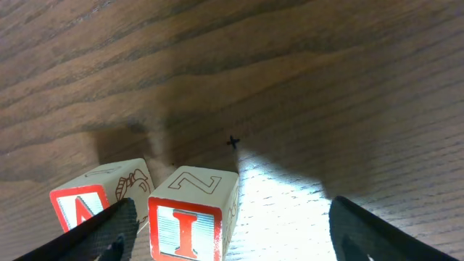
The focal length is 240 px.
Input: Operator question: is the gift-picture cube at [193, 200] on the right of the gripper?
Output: No
